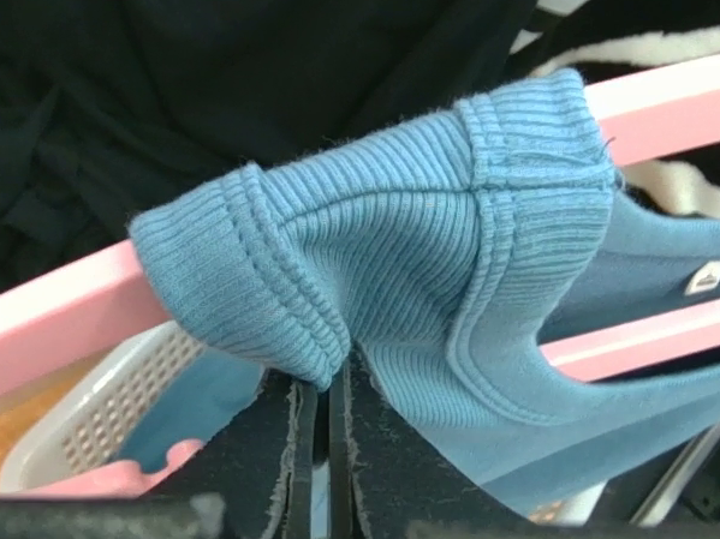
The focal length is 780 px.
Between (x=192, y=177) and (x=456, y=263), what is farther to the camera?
(x=192, y=177)

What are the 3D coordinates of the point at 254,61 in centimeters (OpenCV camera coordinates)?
(-6.4, -12.4, 46.1)

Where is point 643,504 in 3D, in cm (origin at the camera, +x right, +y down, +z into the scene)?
(21.7, 18.1, 60.8)

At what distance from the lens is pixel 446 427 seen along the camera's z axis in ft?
0.530

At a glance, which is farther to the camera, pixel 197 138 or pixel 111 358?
pixel 197 138

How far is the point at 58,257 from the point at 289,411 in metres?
0.463

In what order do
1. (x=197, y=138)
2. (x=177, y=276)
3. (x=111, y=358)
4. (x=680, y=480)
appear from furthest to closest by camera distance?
(x=680, y=480)
(x=197, y=138)
(x=111, y=358)
(x=177, y=276)

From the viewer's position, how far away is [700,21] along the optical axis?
63.3 centimetres

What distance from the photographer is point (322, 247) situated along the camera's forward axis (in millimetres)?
109

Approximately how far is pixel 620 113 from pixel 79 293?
0.083 metres

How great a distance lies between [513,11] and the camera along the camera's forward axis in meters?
0.378

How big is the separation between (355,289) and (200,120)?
414 mm

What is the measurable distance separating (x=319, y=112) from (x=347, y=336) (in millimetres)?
360

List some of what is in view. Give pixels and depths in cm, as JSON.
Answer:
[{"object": "folded shoulder strap", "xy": [452, 207], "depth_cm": 10.8}]

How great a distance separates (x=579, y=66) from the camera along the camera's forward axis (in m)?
0.689

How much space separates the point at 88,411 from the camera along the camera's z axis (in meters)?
0.415

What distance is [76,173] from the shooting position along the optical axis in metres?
0.498

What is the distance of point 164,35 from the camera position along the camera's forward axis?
46.8 centimetres
